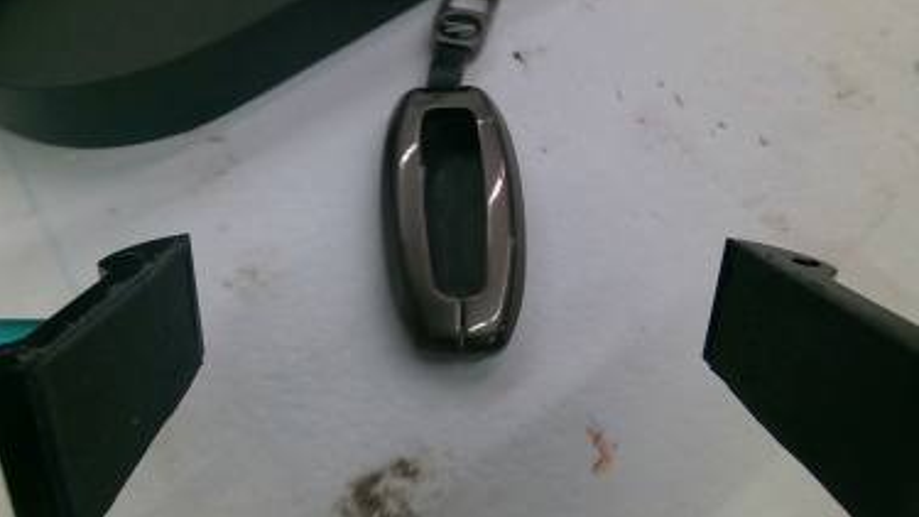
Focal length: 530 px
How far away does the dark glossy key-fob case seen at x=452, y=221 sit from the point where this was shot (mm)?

153 mm

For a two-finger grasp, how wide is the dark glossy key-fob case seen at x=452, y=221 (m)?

0.04 m

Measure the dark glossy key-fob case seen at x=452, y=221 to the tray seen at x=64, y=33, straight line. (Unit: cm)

18 cm

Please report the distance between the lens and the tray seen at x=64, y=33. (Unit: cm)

21 cm

